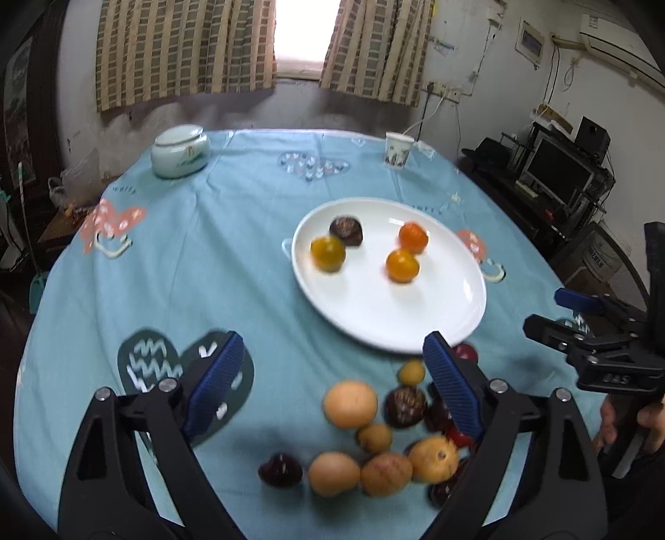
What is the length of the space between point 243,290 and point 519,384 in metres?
0.355

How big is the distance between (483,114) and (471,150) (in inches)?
9.97

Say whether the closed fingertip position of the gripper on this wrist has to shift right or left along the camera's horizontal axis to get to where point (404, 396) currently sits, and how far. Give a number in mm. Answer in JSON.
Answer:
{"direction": "right", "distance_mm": 64}

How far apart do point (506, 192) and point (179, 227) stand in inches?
52.29

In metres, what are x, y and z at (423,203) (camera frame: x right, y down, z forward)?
(0.184, -0.121, 0.483)

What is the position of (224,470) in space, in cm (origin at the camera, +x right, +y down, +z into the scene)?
(-8.6, 16.6, 14.1)

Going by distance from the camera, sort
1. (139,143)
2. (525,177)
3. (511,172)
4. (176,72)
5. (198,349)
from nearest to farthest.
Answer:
(198,349) < (176,72) < (139,143) < (511,172) < (525,177)

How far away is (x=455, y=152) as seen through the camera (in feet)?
4.200

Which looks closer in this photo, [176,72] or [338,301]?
[338,301]

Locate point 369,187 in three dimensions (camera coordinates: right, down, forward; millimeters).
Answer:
(75, -154, 496)

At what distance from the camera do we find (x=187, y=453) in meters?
0.042

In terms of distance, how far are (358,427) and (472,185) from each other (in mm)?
636

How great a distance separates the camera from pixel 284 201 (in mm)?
415

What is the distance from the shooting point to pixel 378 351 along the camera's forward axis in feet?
0.814

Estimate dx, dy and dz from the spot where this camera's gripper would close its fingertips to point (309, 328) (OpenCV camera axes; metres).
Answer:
(-0.023, 0.031, 0.123)

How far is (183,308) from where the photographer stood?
0.242 metres

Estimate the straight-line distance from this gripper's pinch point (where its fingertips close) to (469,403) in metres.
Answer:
0.079

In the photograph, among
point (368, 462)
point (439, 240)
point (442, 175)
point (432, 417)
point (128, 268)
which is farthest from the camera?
point (442, 175)

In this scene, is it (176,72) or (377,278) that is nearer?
(377,278)

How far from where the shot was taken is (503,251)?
40.5 centimetres

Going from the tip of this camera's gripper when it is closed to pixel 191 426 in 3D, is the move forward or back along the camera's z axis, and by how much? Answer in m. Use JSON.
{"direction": "back", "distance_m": 0.073}

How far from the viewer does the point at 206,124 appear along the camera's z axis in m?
0.958

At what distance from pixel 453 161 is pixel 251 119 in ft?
3.744

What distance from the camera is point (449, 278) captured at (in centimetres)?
33.5

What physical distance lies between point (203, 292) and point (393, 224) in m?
0.290

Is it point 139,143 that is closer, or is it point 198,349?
point 198,349

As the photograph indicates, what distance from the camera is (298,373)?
21.9 centimetres
